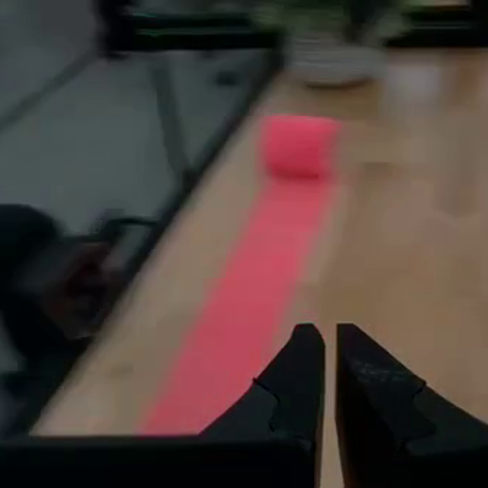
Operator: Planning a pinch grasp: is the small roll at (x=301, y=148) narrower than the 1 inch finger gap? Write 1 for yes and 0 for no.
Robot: 0
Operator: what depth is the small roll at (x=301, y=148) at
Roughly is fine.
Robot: 13 inches.
